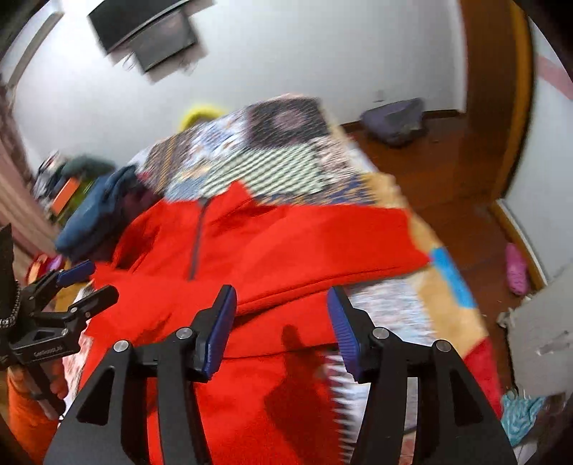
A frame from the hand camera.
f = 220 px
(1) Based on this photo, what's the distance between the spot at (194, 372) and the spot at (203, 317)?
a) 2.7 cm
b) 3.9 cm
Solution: a
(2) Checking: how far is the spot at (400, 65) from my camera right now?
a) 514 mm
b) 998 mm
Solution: b
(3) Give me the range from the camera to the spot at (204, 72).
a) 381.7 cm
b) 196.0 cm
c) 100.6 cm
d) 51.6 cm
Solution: c
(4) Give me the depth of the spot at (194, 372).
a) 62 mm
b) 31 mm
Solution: a
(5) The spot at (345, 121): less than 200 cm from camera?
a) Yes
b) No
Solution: a
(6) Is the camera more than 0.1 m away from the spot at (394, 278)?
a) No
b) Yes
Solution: b
